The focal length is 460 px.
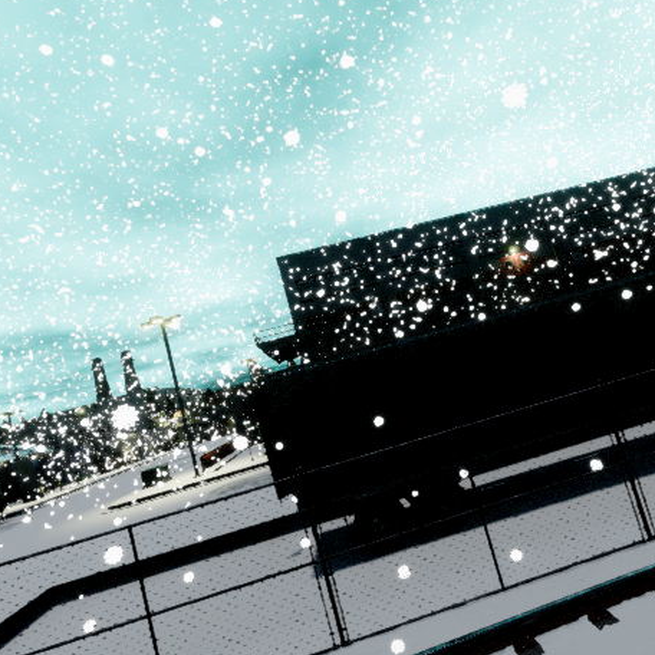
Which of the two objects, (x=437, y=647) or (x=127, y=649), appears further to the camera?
(x=127, y=649)

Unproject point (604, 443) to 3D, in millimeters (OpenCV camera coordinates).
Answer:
(7577, 3154, 11948)

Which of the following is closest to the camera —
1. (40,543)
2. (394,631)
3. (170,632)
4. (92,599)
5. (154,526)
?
(394,631)

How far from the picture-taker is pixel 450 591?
19.5ft

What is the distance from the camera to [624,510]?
24.7 feet

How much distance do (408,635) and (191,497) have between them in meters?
19.4

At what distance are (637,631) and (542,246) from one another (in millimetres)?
41031

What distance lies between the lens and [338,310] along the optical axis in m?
39.1

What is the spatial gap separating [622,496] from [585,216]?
39.6m

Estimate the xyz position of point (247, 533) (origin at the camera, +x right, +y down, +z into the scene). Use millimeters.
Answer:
(-2051, 5448, 12231)

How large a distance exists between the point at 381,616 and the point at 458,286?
32513 mm

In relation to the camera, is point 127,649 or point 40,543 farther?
point 40,543

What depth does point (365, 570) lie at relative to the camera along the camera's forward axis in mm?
8315

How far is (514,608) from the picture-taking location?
4.88 m

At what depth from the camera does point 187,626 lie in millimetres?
8251

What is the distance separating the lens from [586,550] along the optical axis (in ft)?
19.4

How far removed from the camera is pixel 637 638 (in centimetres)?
386

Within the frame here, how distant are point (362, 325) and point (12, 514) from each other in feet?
114

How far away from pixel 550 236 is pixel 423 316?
1389 cm

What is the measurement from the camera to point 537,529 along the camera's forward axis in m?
7.84

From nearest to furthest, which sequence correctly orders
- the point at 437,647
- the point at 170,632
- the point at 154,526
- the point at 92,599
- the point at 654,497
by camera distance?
the point at 437,647 → the point at 654,497 → the point at 170,632 → the point at 92,599 → the point at 154,526

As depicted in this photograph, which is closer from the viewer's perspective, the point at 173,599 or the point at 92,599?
the point at 173,599

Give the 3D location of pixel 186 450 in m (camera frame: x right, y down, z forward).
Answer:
(-23.77, 21.01, 80.15)
